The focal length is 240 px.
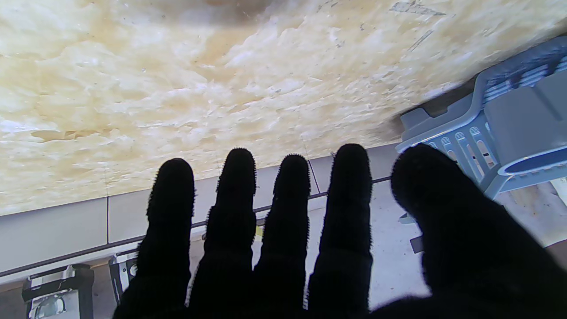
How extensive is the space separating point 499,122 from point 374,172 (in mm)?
367

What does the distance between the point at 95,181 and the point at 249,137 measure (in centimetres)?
26.4

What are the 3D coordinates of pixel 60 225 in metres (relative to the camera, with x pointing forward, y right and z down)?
(0.457, -0.406, 0.129)

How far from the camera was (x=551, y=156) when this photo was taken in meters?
0.302

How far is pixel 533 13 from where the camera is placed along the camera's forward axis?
0.848ft

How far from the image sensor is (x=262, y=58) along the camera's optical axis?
0.224 meters

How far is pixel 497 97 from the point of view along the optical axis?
331mm

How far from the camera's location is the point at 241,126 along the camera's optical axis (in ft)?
1.141

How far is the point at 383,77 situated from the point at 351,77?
0.051m

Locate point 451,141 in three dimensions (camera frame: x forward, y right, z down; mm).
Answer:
(403, 298, -28)

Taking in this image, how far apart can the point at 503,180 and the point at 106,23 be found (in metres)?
0.495

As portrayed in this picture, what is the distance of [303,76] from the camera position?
0.880 ft

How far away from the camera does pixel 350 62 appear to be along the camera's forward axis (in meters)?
0.264

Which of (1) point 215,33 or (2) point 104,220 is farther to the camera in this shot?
(2) point 104,220

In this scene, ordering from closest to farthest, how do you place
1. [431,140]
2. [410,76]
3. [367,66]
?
[367,66], [410,76], [431,140]

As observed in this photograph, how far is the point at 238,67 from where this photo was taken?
227 mm

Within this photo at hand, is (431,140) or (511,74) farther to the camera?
(431,140)

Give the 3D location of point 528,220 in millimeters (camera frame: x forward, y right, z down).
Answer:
(771, 828, 202)

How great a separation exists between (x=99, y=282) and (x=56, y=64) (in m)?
0.414

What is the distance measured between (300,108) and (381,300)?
0.526 meters

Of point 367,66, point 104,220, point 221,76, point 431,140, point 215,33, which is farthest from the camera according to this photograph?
point 104,220

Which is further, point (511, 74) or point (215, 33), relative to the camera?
point (511, 74)

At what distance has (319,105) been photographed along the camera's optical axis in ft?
1.139
